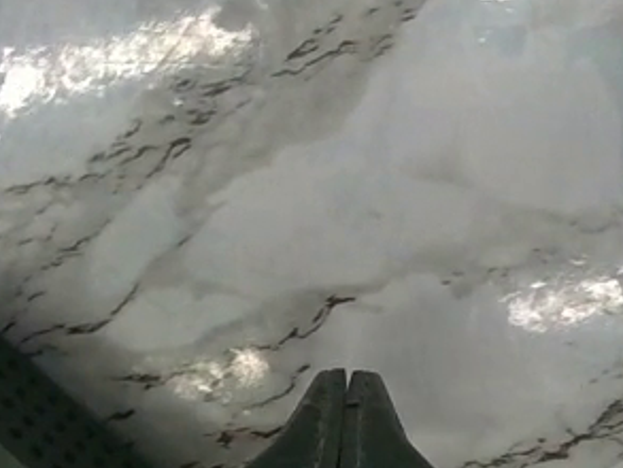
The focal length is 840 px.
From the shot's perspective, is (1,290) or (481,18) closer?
(481,18)

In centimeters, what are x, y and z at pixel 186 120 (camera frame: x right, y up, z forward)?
(-2.3, 2.1, 15.7)

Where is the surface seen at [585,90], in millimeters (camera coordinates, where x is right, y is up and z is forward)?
(50, 26, 148)

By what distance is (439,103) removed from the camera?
15.2 centimetres

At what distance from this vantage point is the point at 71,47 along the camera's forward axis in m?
0.155

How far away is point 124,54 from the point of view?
0.155 m

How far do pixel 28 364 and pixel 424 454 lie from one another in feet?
0.269

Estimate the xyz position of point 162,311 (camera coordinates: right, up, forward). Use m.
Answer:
(-0.029, -0.015, 0.167)

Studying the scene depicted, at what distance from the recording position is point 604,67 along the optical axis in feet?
0.482

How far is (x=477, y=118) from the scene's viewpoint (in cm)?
15.1

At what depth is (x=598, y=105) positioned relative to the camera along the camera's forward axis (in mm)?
149

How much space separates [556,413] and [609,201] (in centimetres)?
4.5

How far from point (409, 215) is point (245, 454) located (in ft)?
0.200

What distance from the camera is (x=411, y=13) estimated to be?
148 millimetres

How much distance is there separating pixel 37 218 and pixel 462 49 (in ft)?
0.282

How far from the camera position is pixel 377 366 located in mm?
166

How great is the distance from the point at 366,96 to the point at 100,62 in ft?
0.158

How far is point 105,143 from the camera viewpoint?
0.159m

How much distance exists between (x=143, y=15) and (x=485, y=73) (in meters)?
0.062
